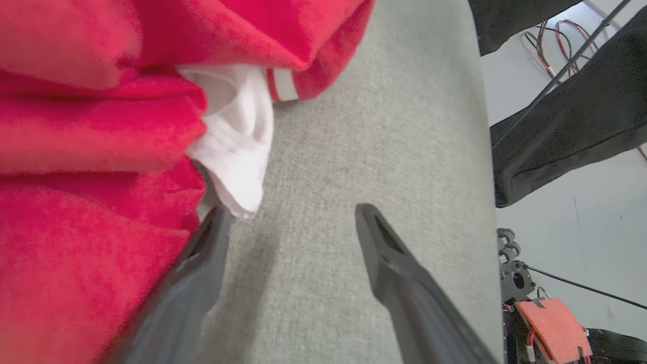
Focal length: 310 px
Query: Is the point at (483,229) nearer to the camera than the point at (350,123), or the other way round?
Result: The point at (350,123)
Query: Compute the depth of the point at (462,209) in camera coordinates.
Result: 214 mm
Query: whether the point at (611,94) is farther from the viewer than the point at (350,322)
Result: Yes
